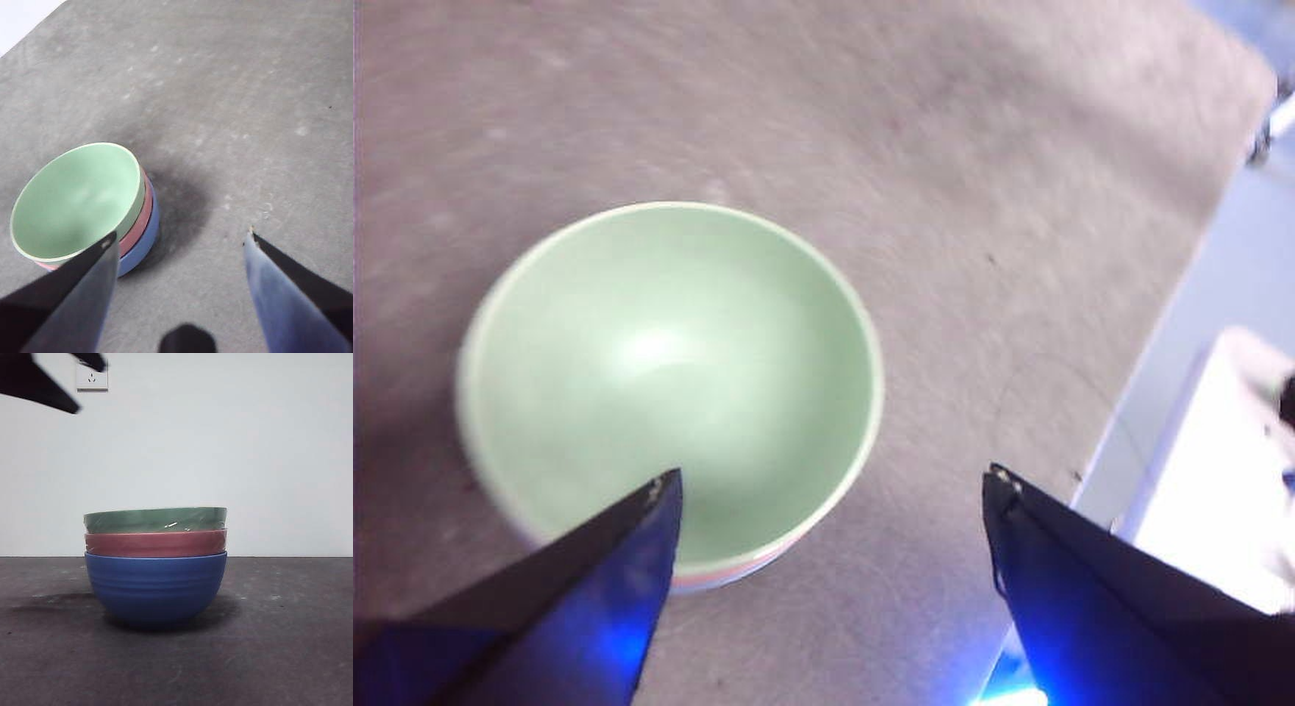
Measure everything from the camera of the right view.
The green bowl seen at (670, 388) sits 13.3 in from the camera.
A straight line from the green bowl seen at (670, 388) to the spot at pixel (771, 153) would be 8.3 in long.
The distance from the camera to the spot at pixel (1244, 594) comes out to 15.4 in.
The distance separating the spot at pixel (816, 337) and the spot at pixel (921, 387) is roughly 5.0 in.
In this image, the depth of the spot at pixel (387, 378) is roughly 13.2 in.
The 3D distance between the spot at pixel (842, 631) and the spot at pixel (1244, 594) comes to 9.6 in.
The range from the camera to the spot at pixel (921, 387) is 16.2 in.
Between the spot at pixel (387, 378) and the spot at pixel (484, 485), the distance is 3.0 in.
